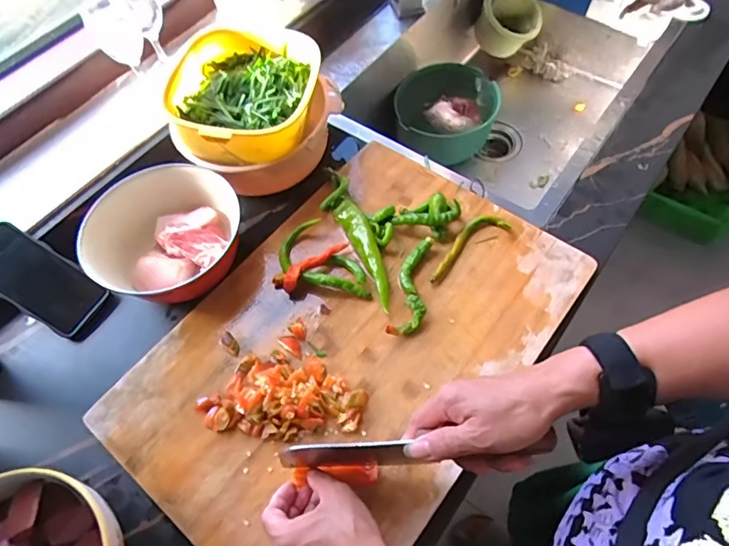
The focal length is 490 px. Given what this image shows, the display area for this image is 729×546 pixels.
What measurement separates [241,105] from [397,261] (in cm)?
27.7

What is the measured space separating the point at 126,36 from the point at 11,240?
0.30 m

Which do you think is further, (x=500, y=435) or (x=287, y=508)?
(x=287, y=508)

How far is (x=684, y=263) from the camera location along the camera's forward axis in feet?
4.23

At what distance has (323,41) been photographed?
0.83 metres

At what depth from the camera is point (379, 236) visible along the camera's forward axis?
59.4 cm

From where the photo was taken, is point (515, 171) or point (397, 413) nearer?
point (397, 413)

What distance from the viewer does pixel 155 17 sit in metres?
0.69

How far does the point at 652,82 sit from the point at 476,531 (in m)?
0.92

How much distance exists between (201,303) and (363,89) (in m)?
0.51

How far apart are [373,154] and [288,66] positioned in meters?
0.16

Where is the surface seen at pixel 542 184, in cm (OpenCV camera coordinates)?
(32.6, -16.3, 89.1)

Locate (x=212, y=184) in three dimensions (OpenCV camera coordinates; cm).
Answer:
(-19.0, -11.0, 60.5)

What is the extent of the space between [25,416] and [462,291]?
51.3 centimetres

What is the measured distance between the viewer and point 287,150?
0.59m

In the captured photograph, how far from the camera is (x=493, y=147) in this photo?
1.00 m

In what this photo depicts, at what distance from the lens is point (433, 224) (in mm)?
580

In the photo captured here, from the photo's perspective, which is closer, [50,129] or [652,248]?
[50,129]

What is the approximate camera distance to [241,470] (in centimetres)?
47.5

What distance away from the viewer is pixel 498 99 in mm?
887

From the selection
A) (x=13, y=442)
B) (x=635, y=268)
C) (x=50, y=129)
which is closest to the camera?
(x=13, y=442)

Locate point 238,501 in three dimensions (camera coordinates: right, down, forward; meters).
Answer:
(-0.120, 0.217, 0.463)

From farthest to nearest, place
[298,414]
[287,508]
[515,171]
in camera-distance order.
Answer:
[515,171], [298,414], [287,508]
